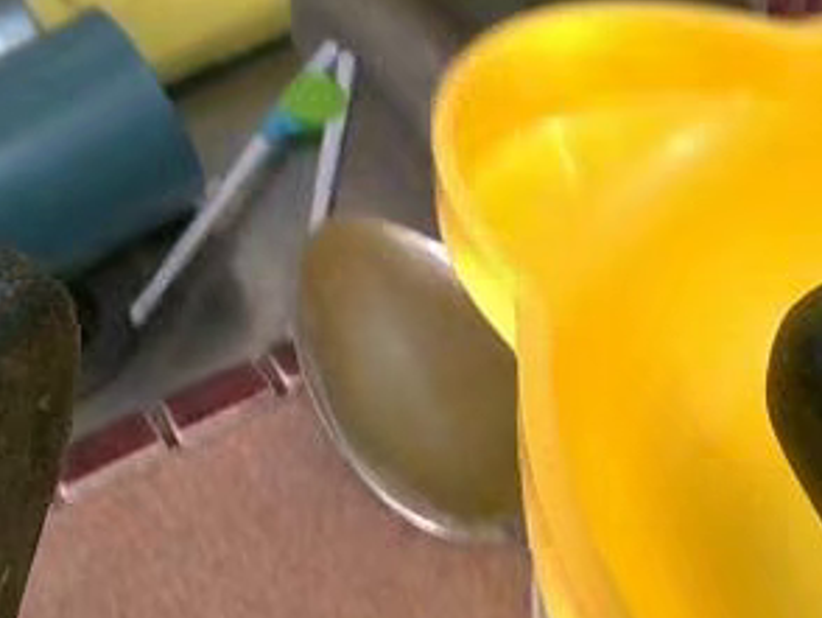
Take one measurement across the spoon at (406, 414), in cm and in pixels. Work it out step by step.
Real size ≈ 4.4 cm
Edge pixels: (402, 229), (409, 522)
Apparent size = √((409 − 402)² + (522 − 229)²) = 293 px
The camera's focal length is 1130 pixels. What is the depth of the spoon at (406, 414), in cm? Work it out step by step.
Depth = focal length × real size / apparent size = 1130 × 4.4 / 293 = 17.0 cm
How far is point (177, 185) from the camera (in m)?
0.391
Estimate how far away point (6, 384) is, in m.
0.083
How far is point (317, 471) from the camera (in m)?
0.174
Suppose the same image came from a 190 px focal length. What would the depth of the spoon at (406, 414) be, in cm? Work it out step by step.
Depth = focal length × real size / apparent size = 190 × 4.4 / 293 = 2.9 cm
